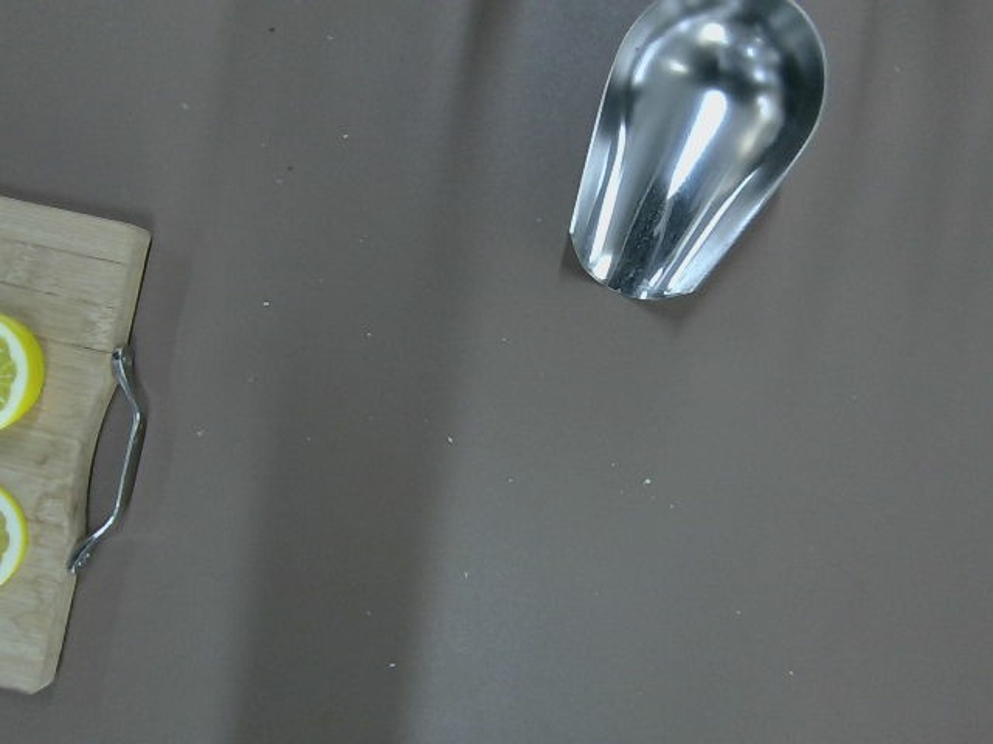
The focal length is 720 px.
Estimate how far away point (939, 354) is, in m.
0.362
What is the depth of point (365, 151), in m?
0.370
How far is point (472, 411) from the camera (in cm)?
36.7
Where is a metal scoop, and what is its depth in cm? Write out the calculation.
Position in the image: (711, 101)
Edge pixels: (598, 119), (787, 169)
Size in pixels = sqrt((787 - 598)^2 + (169 - 119)^2) = 196 px
Actual size ≈ 9.1 cm
Depth = focal length * actual size / size in pixels = 720 * 9.1 / 196 = 33.4 cm
